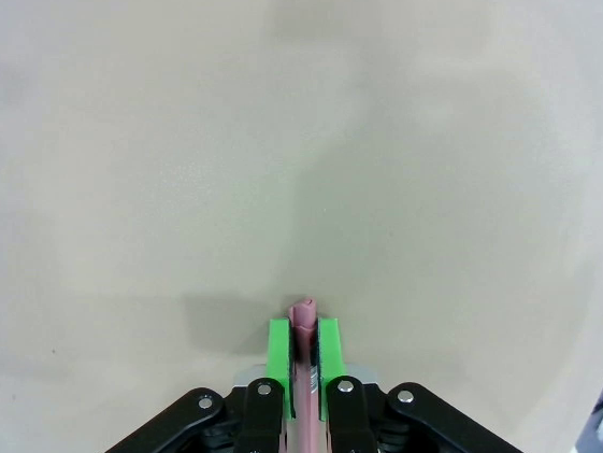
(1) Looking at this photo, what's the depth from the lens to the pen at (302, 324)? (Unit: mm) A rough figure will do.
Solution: roughly 152 millimetres
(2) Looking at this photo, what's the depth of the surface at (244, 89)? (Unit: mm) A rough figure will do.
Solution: roughly 127 millimetres
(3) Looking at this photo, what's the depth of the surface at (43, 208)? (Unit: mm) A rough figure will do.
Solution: roughly 135 millimetres
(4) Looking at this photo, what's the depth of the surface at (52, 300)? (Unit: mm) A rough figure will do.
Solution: roughly 149 millimetres
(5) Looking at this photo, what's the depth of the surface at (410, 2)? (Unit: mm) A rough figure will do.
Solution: roughly 120 millimetres
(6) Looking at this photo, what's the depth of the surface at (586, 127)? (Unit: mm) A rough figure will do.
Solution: roughly 137 millimetres
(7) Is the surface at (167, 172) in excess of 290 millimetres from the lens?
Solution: no
